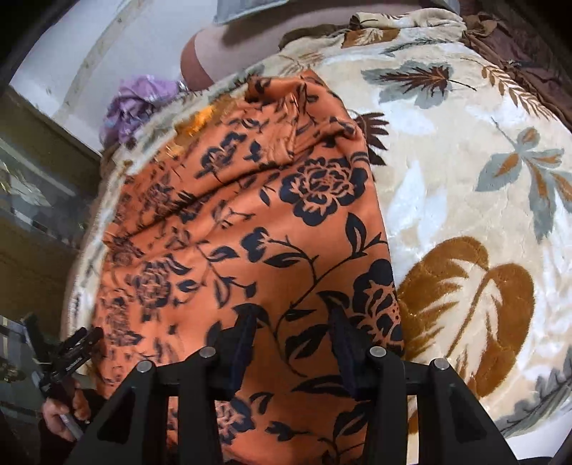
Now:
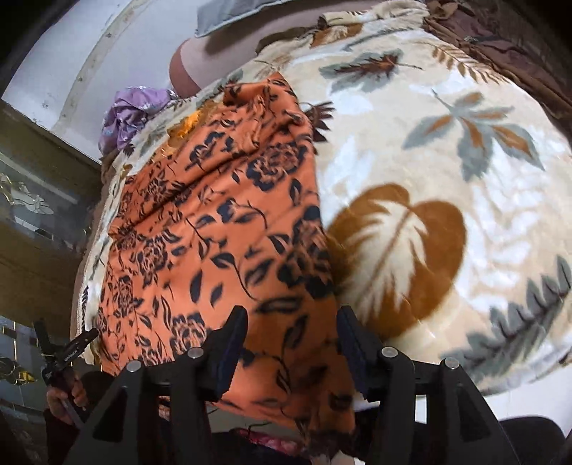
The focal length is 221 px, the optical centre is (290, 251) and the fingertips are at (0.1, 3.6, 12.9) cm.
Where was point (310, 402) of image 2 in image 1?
out of view
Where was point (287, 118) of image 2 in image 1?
[336, 128]
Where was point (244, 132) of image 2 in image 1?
[276, 138]
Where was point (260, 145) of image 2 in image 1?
[295, 157]
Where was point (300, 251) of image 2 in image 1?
[368, 324]
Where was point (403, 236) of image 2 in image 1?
[480, 307]
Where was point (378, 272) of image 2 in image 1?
[453, 349]
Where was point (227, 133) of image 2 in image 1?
[251, 136]
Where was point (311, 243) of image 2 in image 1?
[383, 315]
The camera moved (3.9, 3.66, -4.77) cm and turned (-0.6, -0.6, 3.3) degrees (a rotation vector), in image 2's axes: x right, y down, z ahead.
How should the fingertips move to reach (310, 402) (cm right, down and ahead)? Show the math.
Same point in image 1: out of view, so can't triangulate
Depth by eye ≈ 13.0 cm
Right of the camera ≈ 1.5 cm
Down from the camera ≈ 10.8 cm
Offset = (right, down, depth) - fingertips = (1.5, 10.8, 13.0) - (0.1, 3.6, 12.9) = (1.4, 7.2, 0.1) cm
Between the fingers? no
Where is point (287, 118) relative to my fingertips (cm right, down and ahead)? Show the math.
Same point in image 1: (336, 128)
Lens distortion: too large to triangulate
Depth by eye ≈ 21.4 cm
Right of the camera ≈ -0.3 cm
Down from the camera ≈ -14.8 cm
Offset = (right, down, depth) - fingertips = (-0.3, -14.8, 21.4) - (0.1, 3.6, 12.9) = (-0.4, -18.4, 8.5) cm
Between the fingers? no
